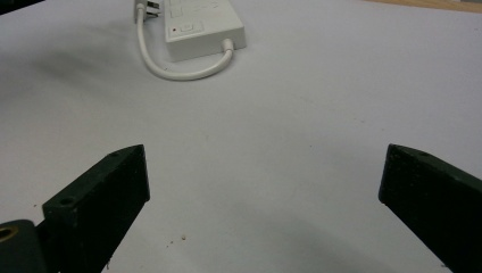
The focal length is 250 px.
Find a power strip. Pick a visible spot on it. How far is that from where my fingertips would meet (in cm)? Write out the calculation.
Where the fingertips would meet: at (260, 150), depth ≈ 11.2 cm
Power strip: at (202, 23), depth ≈ 27.6 cm
Ahead = object depth − fingertip depth = 27.6 − 11.2 = 16.4 cm
Right of the fingertips ≈ -5.1 cm
Down from the fingertips ≈ -13.3 cm
Total distance = √(ahead² + right² + down²) = √(16.4² + (-5.1)² + (-13.3)²) = 21.7 cm
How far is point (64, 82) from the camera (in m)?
0.27
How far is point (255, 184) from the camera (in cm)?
15.7
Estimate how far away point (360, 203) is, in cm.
14.2
